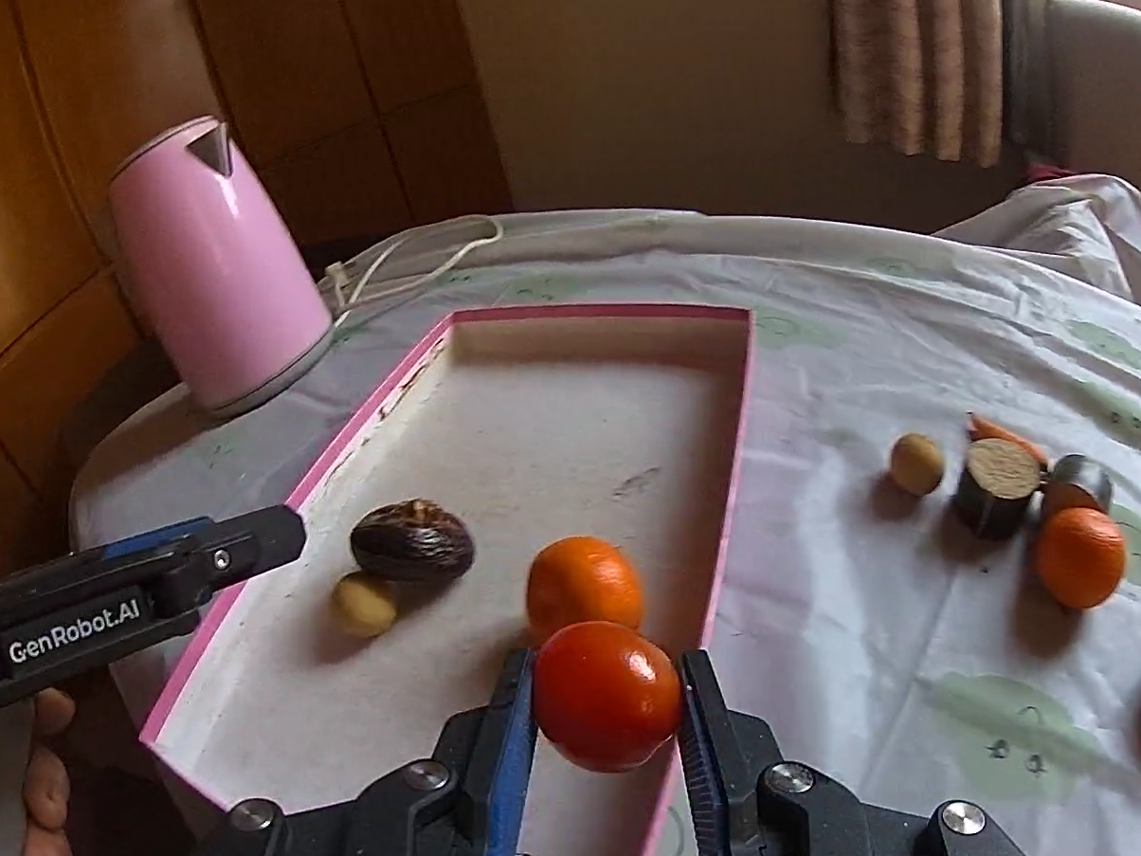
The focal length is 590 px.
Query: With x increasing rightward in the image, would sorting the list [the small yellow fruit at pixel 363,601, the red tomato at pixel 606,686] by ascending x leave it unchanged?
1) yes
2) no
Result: 1)
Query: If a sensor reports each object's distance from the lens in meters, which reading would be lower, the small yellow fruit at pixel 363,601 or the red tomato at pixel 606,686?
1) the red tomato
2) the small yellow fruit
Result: 1)
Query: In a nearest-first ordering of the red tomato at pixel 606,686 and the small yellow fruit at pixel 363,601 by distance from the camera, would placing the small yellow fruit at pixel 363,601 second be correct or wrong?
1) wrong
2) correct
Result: 2)
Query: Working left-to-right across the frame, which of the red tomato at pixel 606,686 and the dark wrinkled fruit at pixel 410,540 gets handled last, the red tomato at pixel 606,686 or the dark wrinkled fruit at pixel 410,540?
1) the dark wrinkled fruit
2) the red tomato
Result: 2)
